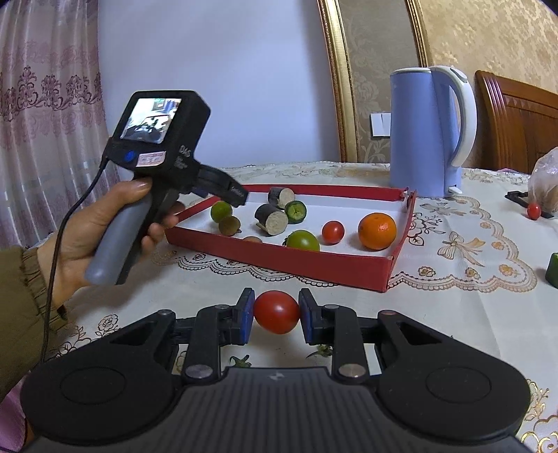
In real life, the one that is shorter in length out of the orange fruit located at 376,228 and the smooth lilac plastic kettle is the orange fruit.
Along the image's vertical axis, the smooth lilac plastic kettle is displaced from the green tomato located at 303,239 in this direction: up.
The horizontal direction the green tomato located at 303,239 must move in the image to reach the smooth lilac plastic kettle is right.
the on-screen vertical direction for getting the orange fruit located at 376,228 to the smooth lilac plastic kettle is up
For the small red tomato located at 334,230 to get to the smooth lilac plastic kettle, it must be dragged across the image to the right.
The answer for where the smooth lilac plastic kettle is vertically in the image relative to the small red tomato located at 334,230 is up.
